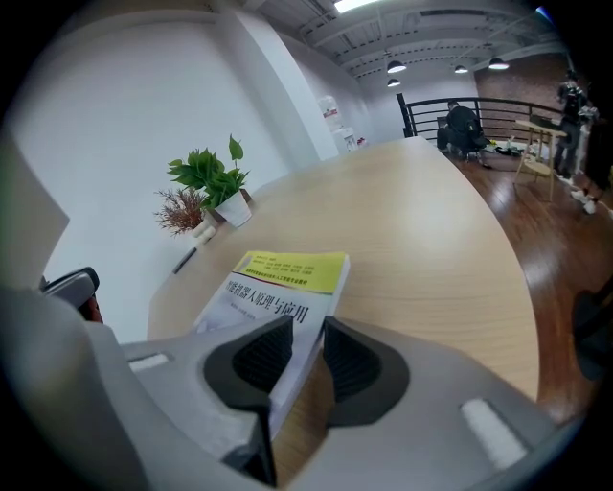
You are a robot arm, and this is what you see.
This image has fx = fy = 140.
Input: For this image, is the book at pixel [279, 283] less than 33 centimetres away from the camera?
Output: yes
Input: For this image, is the surface at [396, 301] less than 20 centimetres away from the camera?
Output: yes
Input: For this image, is the surface at [215, 280] less than 60 centimetres away from the camera?
Output: yes
Input: For this image, is the surface at [228, 292] less than 30 centimetres away from the camera?
Output: yes
Input: For this image, is the surface at [395, 237] less than 31 centimetres away from the camera?
Output: yes
Input: For this image, is the surface at [223, 170] less than 66 centimetres away from the camera?
Output: yes
Input: Say whether the surface at [330, 355] sits closer to the lens than the surface at [260, 119] does.
Output: yes
